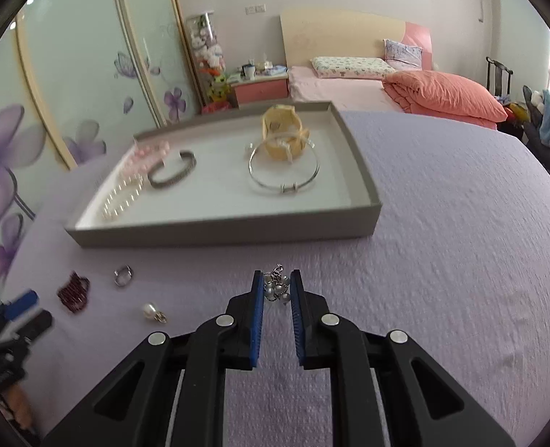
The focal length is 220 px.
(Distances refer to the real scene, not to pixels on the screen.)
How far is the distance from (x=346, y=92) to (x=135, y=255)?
4.589 ft

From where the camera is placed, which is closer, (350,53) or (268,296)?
(268,296)

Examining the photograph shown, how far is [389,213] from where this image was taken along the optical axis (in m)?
0.176

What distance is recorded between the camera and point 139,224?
157 millimetres

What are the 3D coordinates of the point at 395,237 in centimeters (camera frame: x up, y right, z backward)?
(-1.1, 9.7, -16.0)

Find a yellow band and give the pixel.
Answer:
(283, 136)

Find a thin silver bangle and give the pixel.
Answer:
(284, 173)

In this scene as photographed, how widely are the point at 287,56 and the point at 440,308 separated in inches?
83.08

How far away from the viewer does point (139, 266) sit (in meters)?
0.174

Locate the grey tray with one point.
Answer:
[227, 234]

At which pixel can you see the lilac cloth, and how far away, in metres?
(441, 240), 0.150 metres

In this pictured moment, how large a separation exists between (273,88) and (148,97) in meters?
0.980

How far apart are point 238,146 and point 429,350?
0.946 feet

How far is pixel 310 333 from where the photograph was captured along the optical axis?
2.72 inches

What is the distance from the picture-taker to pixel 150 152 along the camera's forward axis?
1.011 feet

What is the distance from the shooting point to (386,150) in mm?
237

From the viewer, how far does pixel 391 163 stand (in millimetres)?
220

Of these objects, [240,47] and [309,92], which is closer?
[309,92]

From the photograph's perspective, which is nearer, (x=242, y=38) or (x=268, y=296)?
(x=268, y=296)

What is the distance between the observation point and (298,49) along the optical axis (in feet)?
4.953

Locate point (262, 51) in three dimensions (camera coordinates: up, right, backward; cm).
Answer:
(155.3, -11.7, -157.9)
